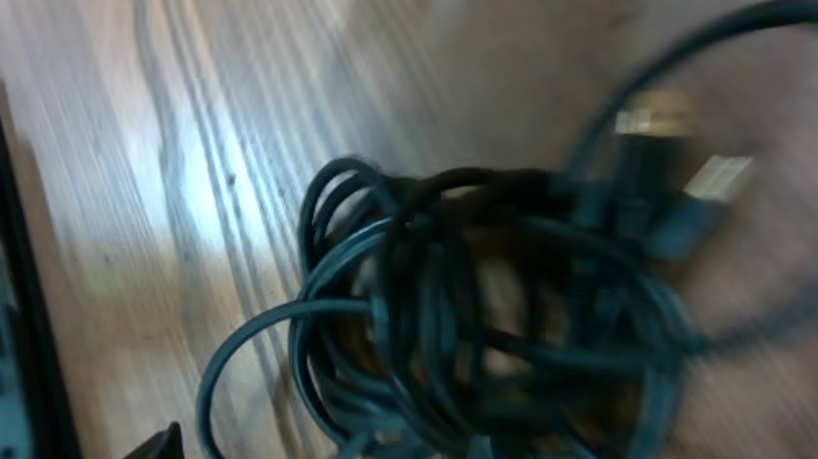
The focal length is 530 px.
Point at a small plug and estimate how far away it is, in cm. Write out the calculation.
Location: (715, 185)
Edge pixels: (660, 258), (737, 157)
Size in pixels = sqrt((737 - 660)^2 + (258 - 157)^2) = 127 px
Actual size ≈ 3.7 cm
Distance = focal length * actual size / size in pixels = 530 * 3.7 / 127 = 15.4 cm
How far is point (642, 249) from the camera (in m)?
0.152
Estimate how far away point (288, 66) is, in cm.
22.8
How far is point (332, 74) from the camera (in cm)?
21.8
